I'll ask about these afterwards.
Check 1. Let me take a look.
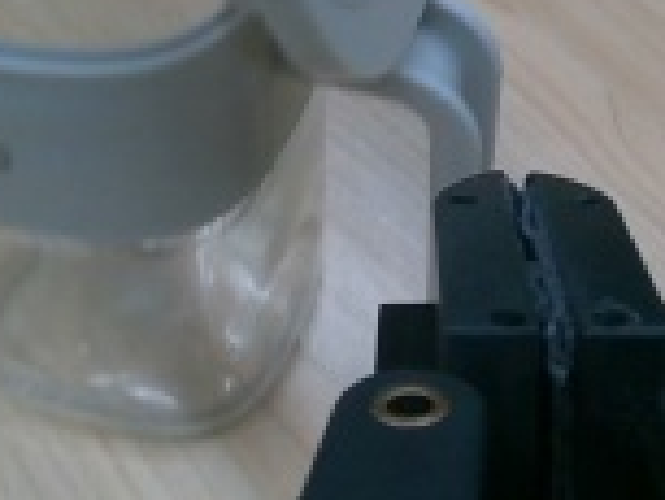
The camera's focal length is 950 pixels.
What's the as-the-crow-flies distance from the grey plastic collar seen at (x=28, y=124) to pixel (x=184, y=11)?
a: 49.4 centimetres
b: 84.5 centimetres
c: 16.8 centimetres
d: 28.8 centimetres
c
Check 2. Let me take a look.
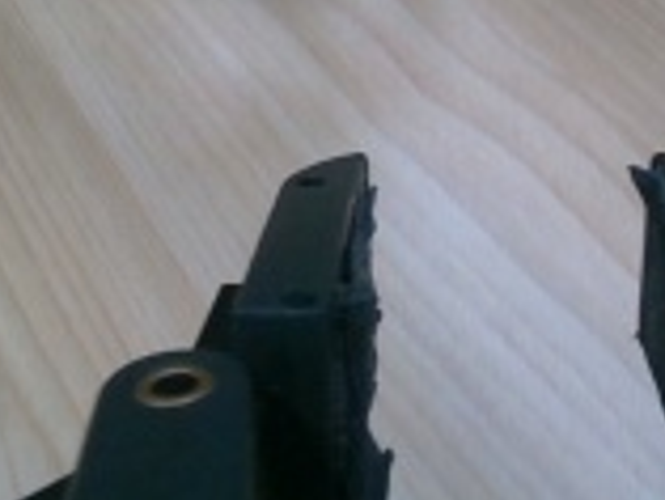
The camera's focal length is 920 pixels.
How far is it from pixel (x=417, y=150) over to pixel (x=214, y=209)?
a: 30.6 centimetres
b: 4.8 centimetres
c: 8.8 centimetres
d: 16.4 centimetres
b
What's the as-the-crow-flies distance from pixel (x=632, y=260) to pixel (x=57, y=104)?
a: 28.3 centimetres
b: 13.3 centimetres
b
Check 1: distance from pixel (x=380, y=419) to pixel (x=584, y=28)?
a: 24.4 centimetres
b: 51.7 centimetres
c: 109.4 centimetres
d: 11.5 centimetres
a
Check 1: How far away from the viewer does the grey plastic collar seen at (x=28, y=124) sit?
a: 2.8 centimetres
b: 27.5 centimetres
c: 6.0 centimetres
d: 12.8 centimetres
d
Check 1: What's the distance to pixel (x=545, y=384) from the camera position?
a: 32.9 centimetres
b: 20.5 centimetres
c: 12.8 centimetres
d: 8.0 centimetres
d
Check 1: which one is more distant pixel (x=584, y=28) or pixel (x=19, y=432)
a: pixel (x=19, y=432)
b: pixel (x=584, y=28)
b
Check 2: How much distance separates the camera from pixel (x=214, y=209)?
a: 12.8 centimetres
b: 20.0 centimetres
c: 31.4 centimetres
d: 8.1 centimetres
b
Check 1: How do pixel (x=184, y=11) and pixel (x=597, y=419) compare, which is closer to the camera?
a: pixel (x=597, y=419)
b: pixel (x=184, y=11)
a
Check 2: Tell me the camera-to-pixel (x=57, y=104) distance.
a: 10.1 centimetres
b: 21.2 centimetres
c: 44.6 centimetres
b
